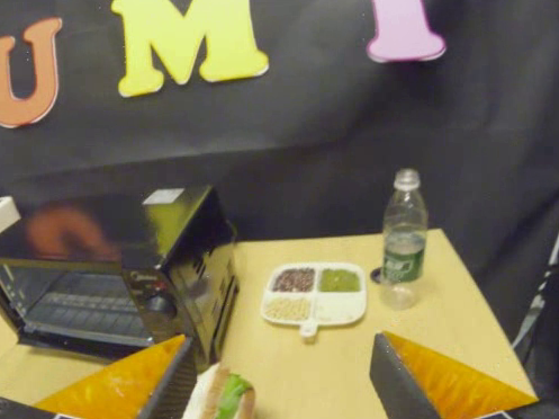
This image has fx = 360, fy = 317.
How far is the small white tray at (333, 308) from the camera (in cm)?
55.2
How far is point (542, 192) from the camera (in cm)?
73.3
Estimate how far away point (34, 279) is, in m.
0.49
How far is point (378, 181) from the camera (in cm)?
78.4
